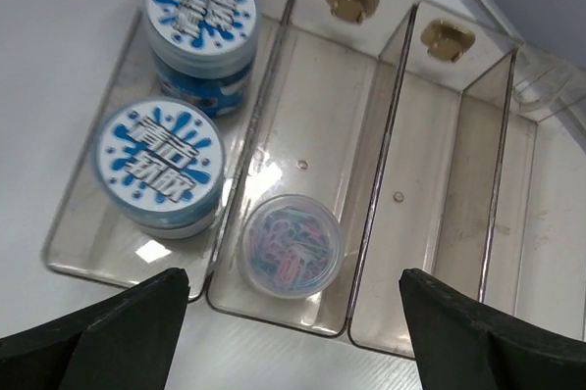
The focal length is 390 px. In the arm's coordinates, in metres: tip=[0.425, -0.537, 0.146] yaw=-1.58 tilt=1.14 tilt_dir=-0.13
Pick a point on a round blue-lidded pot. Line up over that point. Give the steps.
Round blue-lidded pot: pixel (201, 34)
Spot straight below the gripper: (269, 291)
Offset right in the image ≈ -0.042 m
Offset up in the image ≈ 0.133 m
Image right, in the arm's axes = (cos(yaw), sin(yaw)) = (cos(-1.58), sin(-1.58)) = (-0.009, -1.000)
Image up, in the arm's axes = (-sin(yaw), cos(yaw)) = (1.000, -0.009)
Move = offset right · image right + offset up · image up = -0.042 · (-0.009, -1.000) + 0.133 · (1.000, -0.009) = (0.133, 0.041) m
Goal = tip + move = (0.425, -0.537) + (0.133, 0.041) = (0.558, -0.496) m
Distance to move = √(0.133² + 0.041²) = 0.139 m
Lined up to begin with (within 0.02 m)? 0.139 ≥ 0.02, so no
